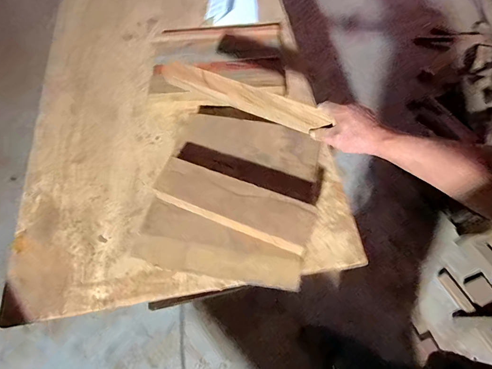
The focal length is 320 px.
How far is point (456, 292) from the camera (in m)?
1.308
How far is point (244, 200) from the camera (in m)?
0.647
